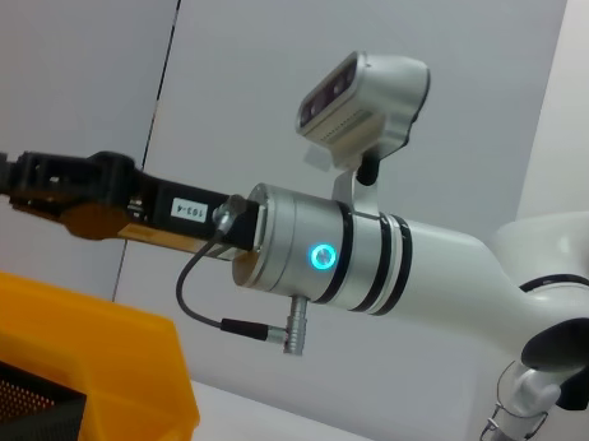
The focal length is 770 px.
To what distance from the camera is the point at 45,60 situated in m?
0.650

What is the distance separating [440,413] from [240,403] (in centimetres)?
19.9

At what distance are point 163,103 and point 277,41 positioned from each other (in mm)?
145

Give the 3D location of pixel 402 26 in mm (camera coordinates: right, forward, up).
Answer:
(110, 799, 199)

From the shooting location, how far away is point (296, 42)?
826 mm

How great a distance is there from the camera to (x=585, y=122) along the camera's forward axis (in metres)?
2.327

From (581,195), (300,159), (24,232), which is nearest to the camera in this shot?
(24,232)

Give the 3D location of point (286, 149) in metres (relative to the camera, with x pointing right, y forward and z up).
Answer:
(-0.009, 0.827, 0.076)

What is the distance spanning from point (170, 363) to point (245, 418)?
25.0 centimetres

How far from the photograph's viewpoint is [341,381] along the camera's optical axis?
812 mm

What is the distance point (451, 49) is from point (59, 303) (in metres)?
0.465

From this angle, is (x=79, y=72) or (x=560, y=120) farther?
(x=560, y=120)

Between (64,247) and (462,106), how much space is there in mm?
417

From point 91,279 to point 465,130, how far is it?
416 millimetres

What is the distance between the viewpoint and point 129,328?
534 mm

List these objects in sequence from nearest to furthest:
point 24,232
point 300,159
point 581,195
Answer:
point 24,232 → point 300,159 → point 581,195

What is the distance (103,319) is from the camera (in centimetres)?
53.8

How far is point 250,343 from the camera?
836mm

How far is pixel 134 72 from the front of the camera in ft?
2.628

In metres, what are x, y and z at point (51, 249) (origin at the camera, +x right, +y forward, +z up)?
(-0.230, 0.728, -0.027)

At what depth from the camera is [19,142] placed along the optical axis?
25.30 inches

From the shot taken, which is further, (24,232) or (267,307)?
(267,307)

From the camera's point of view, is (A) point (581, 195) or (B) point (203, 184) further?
(A) point (581, 195)
